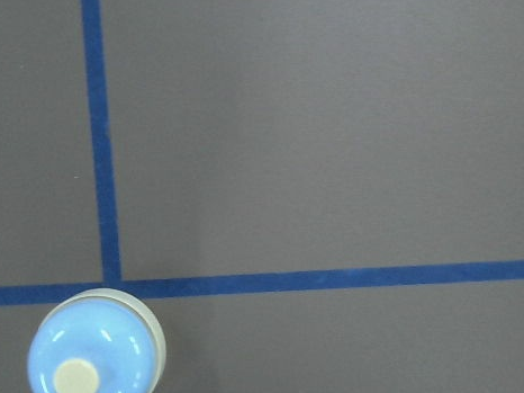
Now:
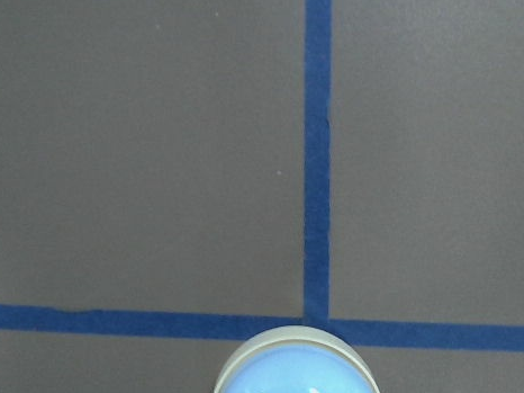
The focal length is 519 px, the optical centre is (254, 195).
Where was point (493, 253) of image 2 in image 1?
[235, 223]
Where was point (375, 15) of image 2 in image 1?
[136, 58]
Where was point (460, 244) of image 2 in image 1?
[211, 218]
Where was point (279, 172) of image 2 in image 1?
[76, 177]
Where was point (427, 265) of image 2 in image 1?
[189, 235]
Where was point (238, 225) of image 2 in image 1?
[50, 218]
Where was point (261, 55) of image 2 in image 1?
[56, 93]
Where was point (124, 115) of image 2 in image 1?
out of view
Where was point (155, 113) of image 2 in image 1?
out of view
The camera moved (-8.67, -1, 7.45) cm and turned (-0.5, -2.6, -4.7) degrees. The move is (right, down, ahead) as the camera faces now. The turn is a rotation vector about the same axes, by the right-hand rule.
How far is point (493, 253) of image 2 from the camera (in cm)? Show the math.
In image 1: (235, 223)
Lens distortion: small
With the camera's turn undone = (235, 223) rotated by (0.5, 2.6, 4.7) degrees = (256, 218)
Disparity in x = 256 - 493 = -237 px
Pixels from centre = 256 - 254 = 2 px
Depth = (focal length * move right - pixels from centre * move ahead) / disparity = (519 * (-8.67) - 2 * 7.45) / (-237) = (-4499.73 - 14.9) / (-237) = -4514.63 / (-237) = 19.0 cm
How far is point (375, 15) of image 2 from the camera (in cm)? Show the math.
In image 1: (136, 58)
Lens distortion: small
With the camera's turn undone = (136, 58) rotated by (0.5, 2.6, 4.7) degrees = (172, 46)
Disparity in x = 172 - 375 = -203 px
Pixels from centre = 172 - 254 = -82 px
Depth = (focal length * move right - pixels from centre * move ahead) / disparity = (519 * (-8.67) - (-82) * 7.45) / (-203) = (-4499.73 - (-610.9)) / (-203) = -3888.83 / (-203) = 19.2 cm
